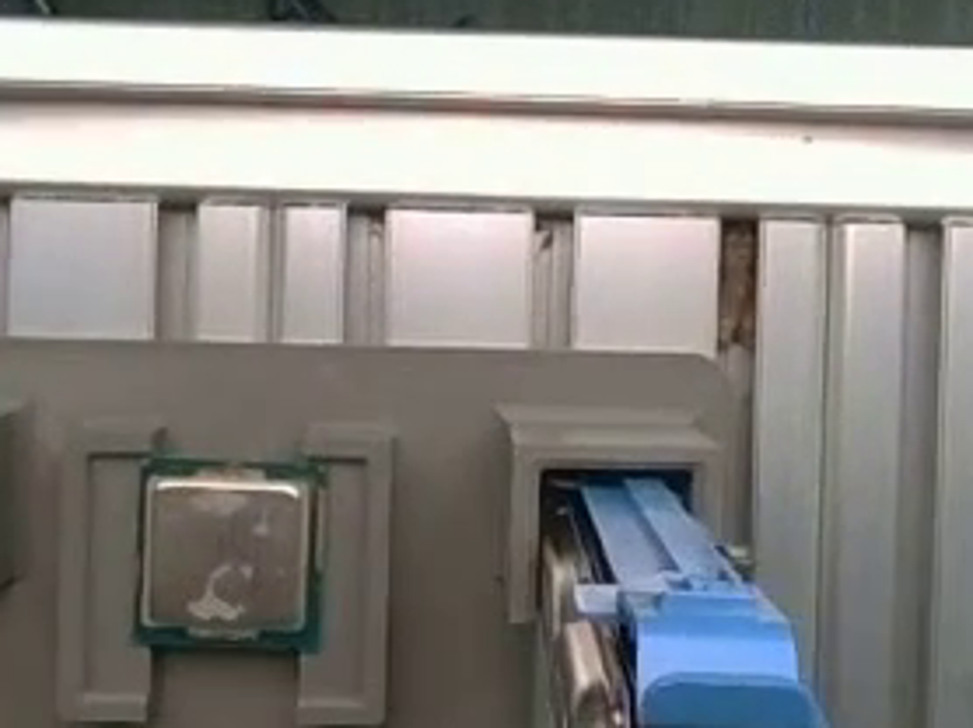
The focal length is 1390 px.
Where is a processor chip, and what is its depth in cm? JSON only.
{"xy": [232, 558], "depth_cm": 27.2}
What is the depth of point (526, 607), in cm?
25.5
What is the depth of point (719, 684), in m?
0.135
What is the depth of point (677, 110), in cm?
29.5
